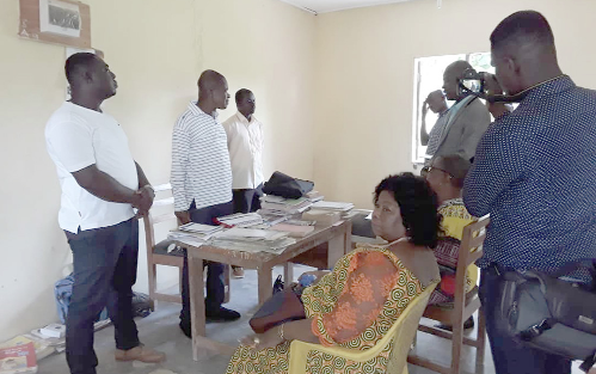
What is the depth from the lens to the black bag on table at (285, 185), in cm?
257.6
